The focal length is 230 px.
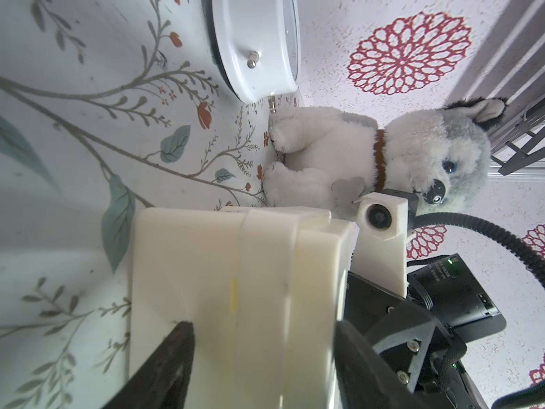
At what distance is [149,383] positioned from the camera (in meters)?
0.06

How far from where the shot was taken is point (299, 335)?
8.4 centimetres

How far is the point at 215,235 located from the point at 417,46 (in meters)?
0.44

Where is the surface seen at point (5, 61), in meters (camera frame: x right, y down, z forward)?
(-0.084, -0.042, 0.069)

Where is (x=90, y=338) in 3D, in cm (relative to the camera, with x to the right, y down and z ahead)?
(-7.7, 5.4, 9.6)

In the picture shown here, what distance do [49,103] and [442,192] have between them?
277 mm

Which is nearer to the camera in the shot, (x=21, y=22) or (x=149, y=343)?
(x=21, y=22)

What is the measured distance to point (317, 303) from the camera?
8.1cm

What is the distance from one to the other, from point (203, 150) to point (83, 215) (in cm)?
8.4

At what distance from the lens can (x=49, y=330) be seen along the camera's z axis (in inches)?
3.27

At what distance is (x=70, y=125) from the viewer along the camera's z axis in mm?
86

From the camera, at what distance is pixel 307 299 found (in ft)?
0.27

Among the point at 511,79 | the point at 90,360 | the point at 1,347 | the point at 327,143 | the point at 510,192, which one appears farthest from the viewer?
the point at 510,192

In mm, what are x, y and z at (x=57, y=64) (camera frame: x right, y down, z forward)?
(-79, -48, 82)

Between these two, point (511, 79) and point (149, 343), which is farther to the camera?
point (511, 79)

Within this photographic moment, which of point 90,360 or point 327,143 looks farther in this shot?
point 327,143

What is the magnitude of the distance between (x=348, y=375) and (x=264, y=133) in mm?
227

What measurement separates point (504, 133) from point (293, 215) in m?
0.56

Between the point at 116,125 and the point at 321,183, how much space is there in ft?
0.65

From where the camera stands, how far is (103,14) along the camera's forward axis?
0.313 feet

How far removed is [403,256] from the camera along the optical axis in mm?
162

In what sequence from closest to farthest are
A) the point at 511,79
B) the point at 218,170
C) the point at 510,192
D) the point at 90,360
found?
1. the point at 90,360
2. the point at 218,170
3. the point at 511,79
4. the point at 510,192

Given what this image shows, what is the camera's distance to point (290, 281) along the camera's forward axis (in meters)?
0.08
